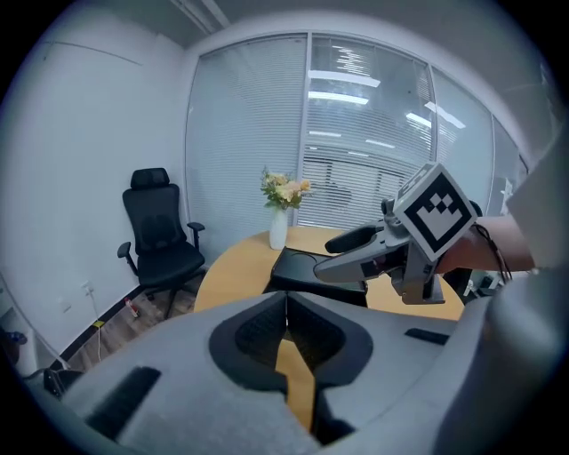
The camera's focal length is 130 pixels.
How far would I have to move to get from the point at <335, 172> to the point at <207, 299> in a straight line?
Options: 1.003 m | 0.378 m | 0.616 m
1.003 m

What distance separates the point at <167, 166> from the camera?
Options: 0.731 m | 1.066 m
1.066 m

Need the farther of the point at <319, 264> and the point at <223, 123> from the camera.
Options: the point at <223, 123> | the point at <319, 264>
the point at <223, 123>

